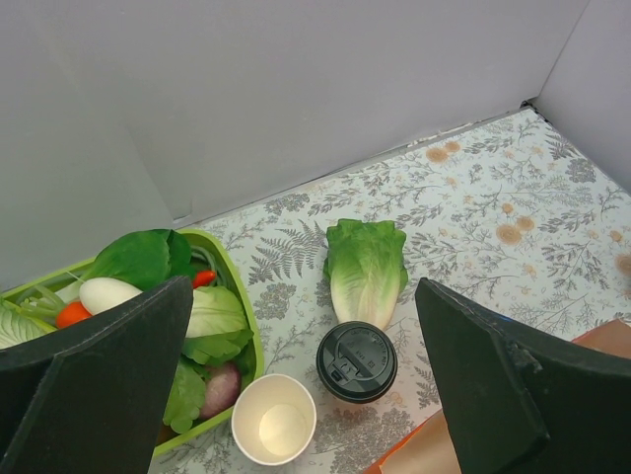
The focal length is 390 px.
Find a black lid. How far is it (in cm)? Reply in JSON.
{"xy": [356, 359], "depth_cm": 42.2}
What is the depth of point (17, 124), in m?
0.44
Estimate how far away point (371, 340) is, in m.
0.43
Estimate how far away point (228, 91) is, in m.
0.52
